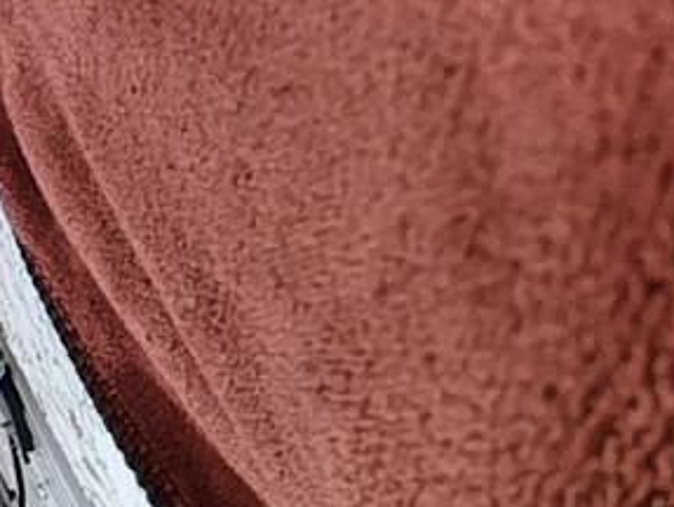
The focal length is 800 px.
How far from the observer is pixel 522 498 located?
62 mm

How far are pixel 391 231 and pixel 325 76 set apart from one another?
0.61 inches

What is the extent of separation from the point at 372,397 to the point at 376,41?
34 millimetres

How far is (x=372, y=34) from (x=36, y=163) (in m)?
0.110

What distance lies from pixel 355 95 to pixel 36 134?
0.105 m

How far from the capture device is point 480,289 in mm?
61

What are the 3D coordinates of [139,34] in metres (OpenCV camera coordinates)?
(-0.027, -0.029, 0.102)

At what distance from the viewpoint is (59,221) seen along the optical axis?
15.1 cm

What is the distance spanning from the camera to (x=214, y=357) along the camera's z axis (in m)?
0.105

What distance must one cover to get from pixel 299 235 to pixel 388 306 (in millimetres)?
14

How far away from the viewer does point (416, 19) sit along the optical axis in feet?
0.197

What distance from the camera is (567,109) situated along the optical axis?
51 mm

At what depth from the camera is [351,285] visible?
75 mm

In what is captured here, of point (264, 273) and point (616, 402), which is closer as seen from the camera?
point (616, 402)

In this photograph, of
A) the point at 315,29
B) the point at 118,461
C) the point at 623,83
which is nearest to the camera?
the point at 623,83

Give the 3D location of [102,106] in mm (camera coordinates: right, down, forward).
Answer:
(-36, -22, 117)

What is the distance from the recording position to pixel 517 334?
5.9cm

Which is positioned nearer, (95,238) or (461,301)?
(461,301)

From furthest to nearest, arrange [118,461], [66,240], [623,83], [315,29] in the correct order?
[118,461] > [66,240] > [315,29] > [623,83]

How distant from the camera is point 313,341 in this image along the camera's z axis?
0.083 m

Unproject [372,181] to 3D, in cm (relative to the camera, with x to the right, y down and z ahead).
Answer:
(0.3, -0.6, 7.0)

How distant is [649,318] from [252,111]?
1.89 inches

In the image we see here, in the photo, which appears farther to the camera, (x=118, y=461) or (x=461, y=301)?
(x=118, y=461)
